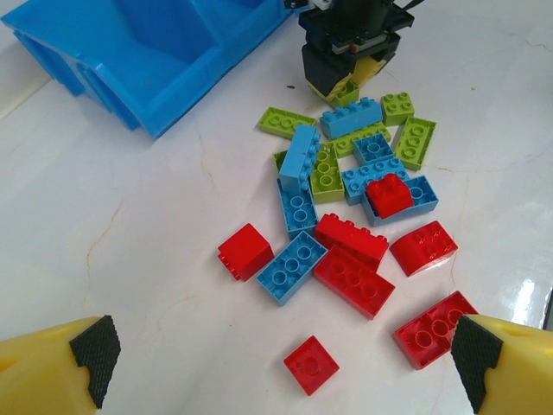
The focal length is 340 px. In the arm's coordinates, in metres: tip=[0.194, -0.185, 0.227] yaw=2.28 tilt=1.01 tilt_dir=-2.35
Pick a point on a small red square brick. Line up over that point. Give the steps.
Small red square brick: at (311, 364)
Where the gripper would land: (316, 385)
Offset right in the picture ≈ -0.003 m
Offset up in the picture ≈ 0.015 m
Picture right, in the arm's axes = (cos(yaw), sin(yaw)) = (cos(2.28), sin(2.28)) = (-0.651, 0.759)
Picture up, in the arm's axes = (-sin(yaw), cos(yaw)) = (-0.759, -0.651)
Move = offset right × picture right + offset up × picture up = -0.003 × (-0.651, 0.759) + 0.015 × (-0.759, -0.651) = (-0.009, -0.012) m
New position = tip + move = (0.194, -0.185) + (-0.009, -0.012) = (0.185, -0.197) m
Length of the move = √((-0.009)² + (-0.012)²) = 0.015 m
Lined up before moving (within 0.02 m)? 0.015 < 0.02, so yes
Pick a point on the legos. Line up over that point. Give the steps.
Legos: at (355, 200)
Where the gripper would land: (316, 385)
Offset right in the picture ≈ 0.049 m
Offset up in the picture ≈ 0.166 m
Picture right, in the arm's axes = (cos(yaw), sin(yaw)) = (cos(2.28), sin(2.28)) = (-0.651, 0.759)
Picture up, in the arm's axes = (-sin(yaw), cos(yaw)) = (-0.759, -0.651)
Move = offset right × picture right + offset up × picture up = 0.049 × (-0.651, 0.759) + 0.166 × (-0.759, -0.651) = (-0.158, -0.071) m
New position = tip + move = (0.194, -0.185) + (-0.158, -0.071) = (0.036, -0.256) m
Length of the move = √((-0.158)² + (-0.071)²) = 0.173 m
Lined up before moving (within 0.02 m)? 0.173 ≥ 0.02, so no
